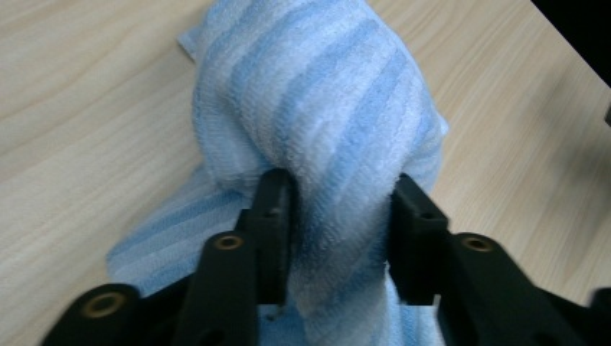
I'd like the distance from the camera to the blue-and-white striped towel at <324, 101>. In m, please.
Approximately 0.090 m

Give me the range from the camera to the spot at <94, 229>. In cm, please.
Approximately 14.2 cm

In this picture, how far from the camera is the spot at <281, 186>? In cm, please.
Approximately 8.8 cm

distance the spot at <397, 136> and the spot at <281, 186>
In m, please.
Approximately 0.037 m

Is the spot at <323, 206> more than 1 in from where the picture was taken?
Yes

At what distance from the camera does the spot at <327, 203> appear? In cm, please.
Approximately 8.8 cm

